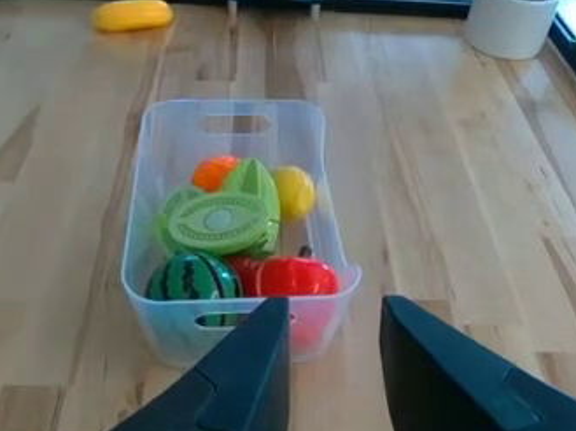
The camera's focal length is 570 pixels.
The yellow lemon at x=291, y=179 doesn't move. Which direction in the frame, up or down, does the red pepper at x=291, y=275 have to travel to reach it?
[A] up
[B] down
[A] up

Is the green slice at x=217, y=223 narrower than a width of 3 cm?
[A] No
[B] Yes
[A] No

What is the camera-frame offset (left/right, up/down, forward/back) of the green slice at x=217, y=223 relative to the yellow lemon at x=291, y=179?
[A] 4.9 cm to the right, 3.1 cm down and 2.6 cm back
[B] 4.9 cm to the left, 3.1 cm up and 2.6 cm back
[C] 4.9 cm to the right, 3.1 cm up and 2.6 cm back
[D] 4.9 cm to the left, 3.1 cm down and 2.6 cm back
[D] 4.9 cm to the left, 3.1 cm down and 2.6 cm back

